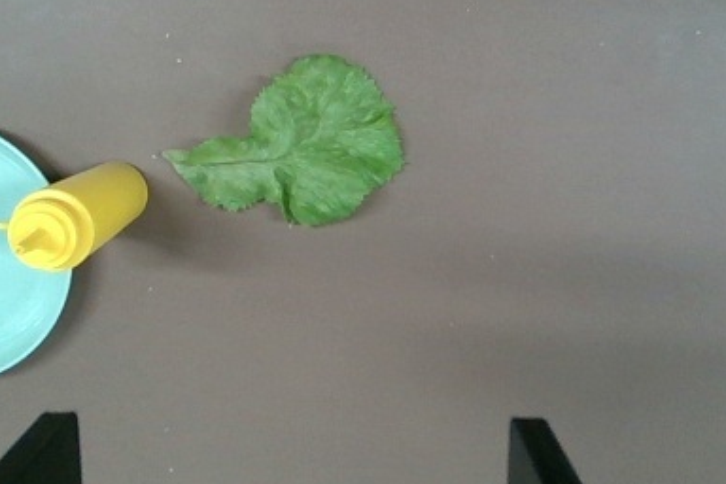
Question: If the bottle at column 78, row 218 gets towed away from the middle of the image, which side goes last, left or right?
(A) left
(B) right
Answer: (B) right

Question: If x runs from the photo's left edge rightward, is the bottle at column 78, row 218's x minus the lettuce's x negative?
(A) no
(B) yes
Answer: (B) yes

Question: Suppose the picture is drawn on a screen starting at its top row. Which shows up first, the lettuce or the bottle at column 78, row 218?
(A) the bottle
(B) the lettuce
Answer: (B) the lettuce

